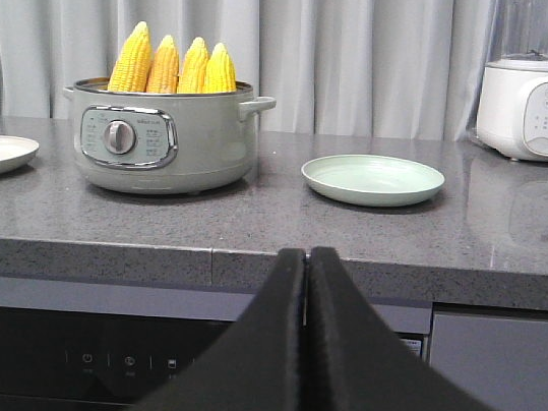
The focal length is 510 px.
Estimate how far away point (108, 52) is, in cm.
112.6
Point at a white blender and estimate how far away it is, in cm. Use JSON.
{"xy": [545, 104], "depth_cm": 86.5}
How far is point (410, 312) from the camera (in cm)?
52.2
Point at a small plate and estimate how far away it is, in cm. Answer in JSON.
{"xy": [373, 180], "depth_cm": 74.1}
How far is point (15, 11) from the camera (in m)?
1.101
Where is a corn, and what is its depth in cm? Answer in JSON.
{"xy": [129, 75], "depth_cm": 72.0}
